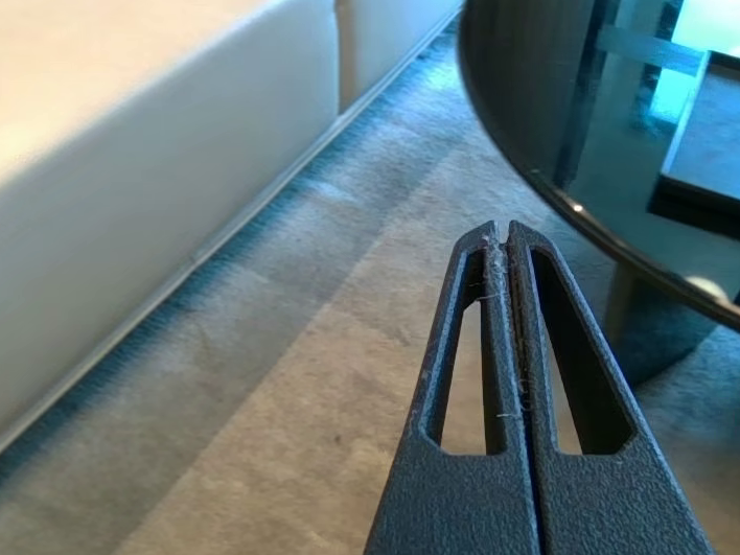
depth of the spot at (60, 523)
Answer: Somewhere near 82.4 cm.
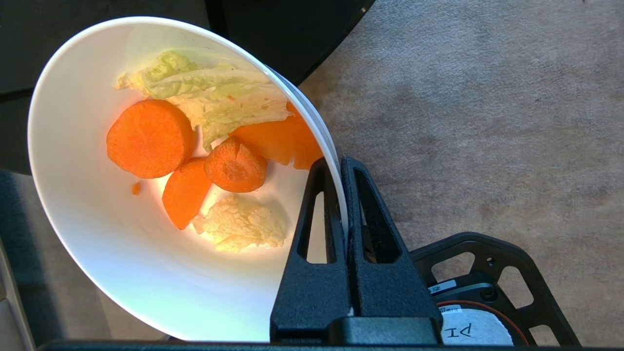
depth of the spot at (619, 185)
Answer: Somewhere near 68.2 cm.
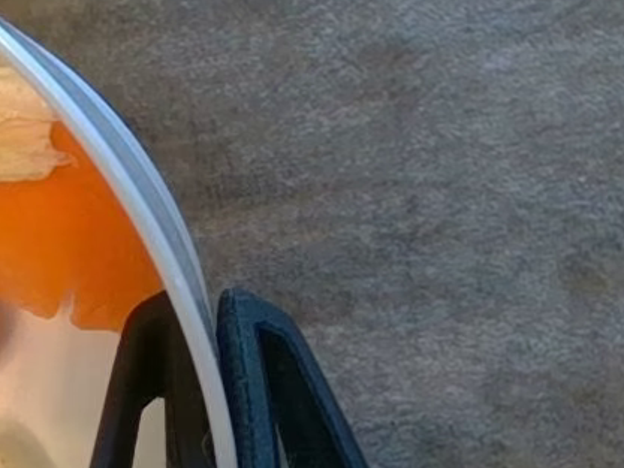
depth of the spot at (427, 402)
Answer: Somewhere near 79.1 cm.
